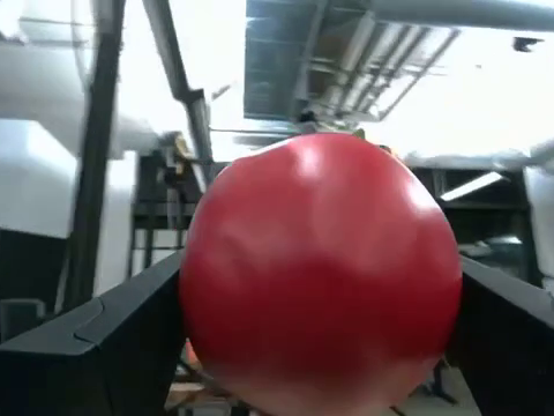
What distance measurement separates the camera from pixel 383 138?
13.407 feet

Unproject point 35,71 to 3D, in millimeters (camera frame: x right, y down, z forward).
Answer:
(-1954, -1107, 3050)

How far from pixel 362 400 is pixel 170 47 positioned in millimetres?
2449

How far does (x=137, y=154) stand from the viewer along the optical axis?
4.003 m

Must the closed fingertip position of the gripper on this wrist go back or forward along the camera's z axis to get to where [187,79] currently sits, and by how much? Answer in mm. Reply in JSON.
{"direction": "forward", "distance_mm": 2420}

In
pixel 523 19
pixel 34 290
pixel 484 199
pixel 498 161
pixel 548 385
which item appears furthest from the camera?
pixel 484 199

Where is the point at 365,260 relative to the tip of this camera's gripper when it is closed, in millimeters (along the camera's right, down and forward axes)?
(4, -7, -37)

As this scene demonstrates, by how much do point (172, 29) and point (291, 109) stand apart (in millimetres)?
1432

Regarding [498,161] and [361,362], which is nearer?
[361,362]

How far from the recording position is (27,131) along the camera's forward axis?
11.268 ft

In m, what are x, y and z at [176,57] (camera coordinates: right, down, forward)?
(-0.616, -0.921, 2.300)

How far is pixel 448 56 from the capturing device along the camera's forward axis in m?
2.871

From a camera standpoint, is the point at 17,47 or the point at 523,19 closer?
the point at 523,19

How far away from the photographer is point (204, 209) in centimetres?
8.6

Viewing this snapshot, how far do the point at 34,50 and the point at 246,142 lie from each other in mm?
1827

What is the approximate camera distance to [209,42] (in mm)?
2575

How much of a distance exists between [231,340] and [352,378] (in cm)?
2.6

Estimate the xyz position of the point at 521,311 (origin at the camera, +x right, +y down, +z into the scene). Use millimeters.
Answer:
(46, 20, 70)

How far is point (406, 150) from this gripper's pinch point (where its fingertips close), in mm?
4525

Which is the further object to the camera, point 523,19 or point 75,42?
point 75,42

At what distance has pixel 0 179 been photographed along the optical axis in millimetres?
3259

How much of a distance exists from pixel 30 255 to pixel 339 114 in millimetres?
3142

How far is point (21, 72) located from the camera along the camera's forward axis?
3.070m

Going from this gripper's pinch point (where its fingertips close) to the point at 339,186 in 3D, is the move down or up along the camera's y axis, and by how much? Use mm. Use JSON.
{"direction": "up", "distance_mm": 22}

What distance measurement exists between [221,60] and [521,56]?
2258 millimetres

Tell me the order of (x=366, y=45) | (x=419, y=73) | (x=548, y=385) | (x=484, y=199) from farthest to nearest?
(x=484, y=199) > (x=419, y=73) > (x=366, y=45) > (x=548, y=385)

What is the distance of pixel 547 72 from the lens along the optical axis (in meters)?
2.908
